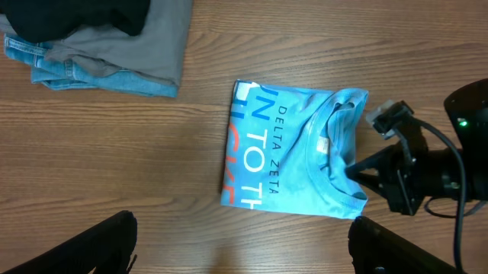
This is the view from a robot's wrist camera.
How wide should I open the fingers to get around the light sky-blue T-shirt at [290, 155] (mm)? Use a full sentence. The estimated width of the light sky-blue T-shirt at [290, 155] is 213 mm.
